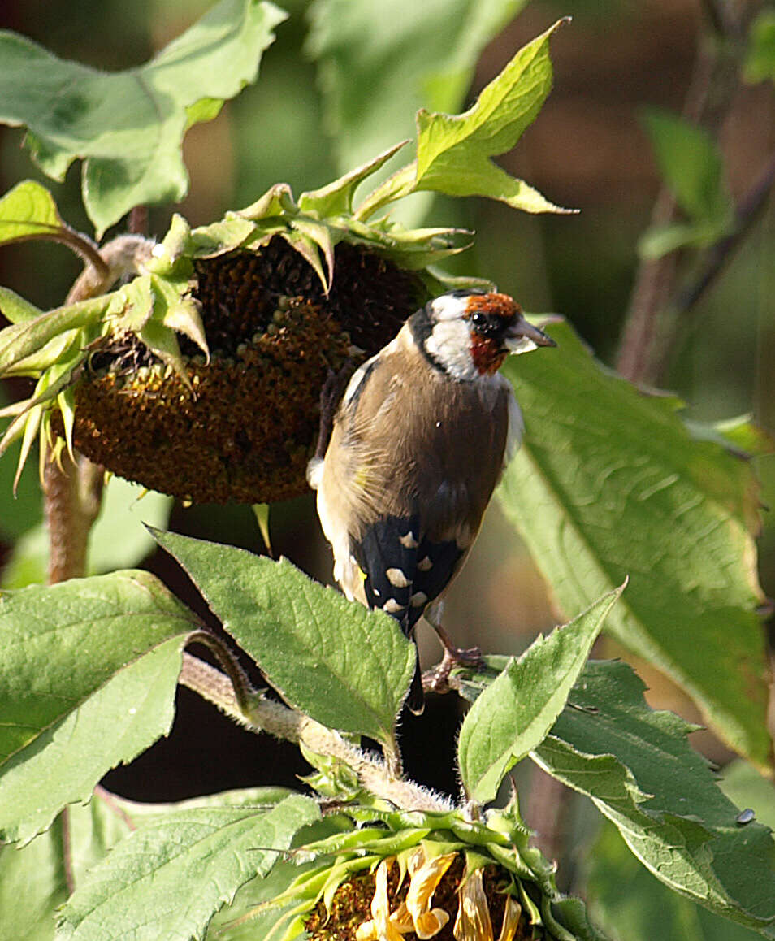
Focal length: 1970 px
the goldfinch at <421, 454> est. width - 5.4 centimetres
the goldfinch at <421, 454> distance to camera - 58.8 centimetres
